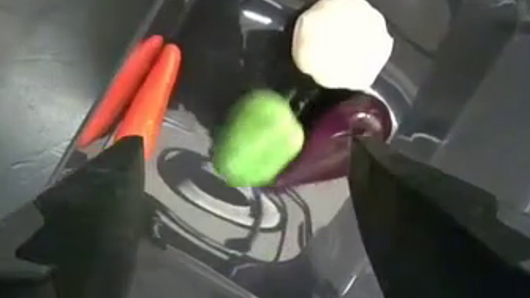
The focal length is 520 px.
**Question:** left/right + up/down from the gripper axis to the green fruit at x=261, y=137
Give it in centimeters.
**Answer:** 0.8 cm right, then 3.3 cm down

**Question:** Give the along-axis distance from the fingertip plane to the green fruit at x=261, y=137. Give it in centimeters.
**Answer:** about 7.7 cm

